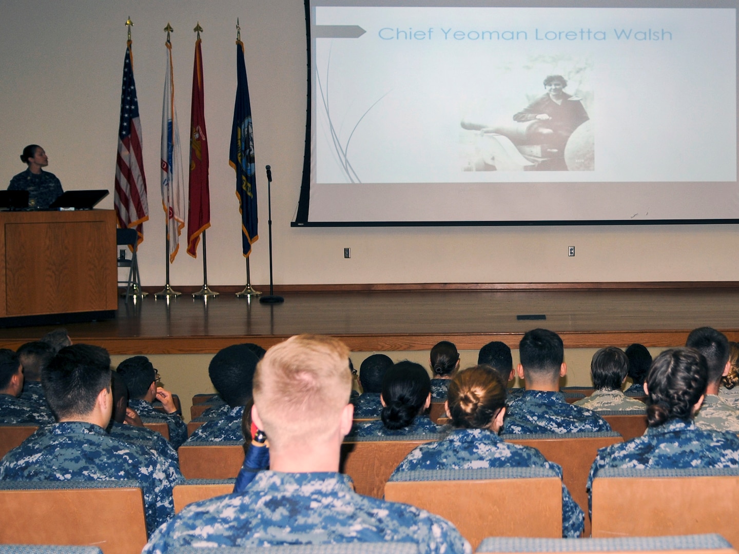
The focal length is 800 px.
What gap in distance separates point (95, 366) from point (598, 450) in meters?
1.42

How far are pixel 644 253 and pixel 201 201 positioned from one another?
14.8ft

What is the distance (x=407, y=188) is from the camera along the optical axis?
8001 millimetres

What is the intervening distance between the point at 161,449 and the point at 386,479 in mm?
806

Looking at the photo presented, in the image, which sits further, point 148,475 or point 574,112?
point 574,112

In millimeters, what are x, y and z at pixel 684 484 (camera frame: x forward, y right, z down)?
(1696, 668, 440)

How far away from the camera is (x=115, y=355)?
5197 millimetres

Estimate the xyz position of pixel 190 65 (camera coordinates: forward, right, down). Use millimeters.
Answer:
(8099, -1816, -2138)

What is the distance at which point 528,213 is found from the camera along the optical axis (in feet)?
26.4

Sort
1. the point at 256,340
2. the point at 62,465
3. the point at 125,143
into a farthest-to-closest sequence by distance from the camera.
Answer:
the point at 125,143
the point at 256,340
the point at 62,465

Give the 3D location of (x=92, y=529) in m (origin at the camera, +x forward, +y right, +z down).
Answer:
(1.78, -0.62, 0.56)

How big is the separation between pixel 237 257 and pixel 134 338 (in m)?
3.17

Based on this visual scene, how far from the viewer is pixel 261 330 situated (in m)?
5.43

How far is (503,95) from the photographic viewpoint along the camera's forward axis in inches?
311

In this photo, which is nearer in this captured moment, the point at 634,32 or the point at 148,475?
the point at 148,475

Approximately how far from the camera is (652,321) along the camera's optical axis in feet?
18.5

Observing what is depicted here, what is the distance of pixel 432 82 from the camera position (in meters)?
7.92

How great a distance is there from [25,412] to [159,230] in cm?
517

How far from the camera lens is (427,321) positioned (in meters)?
5.84

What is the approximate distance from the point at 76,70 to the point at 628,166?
562 cm

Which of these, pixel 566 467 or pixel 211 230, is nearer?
pixel 566 467

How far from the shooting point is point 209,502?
1.32m

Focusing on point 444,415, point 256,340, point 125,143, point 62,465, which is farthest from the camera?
point 125,143
